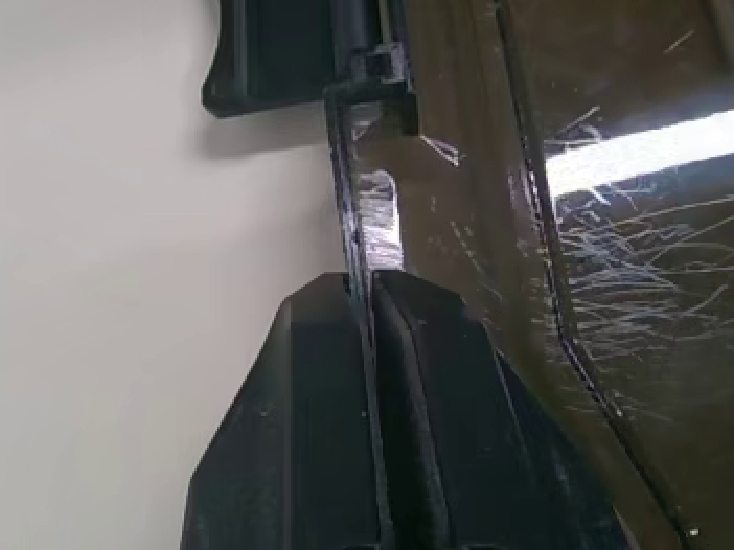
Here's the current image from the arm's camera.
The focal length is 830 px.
point (279, 279) vs point (314, 379) nearer: point (314, 379)
point (47, 216) rearward offset from point (695, 367) (cm): 2.4
distance camera to point (509, 80) (cm): 11.3
point (521, 216) depth value (cm): 10.7
point (134, 298) z distance from camera (cm): 11.8
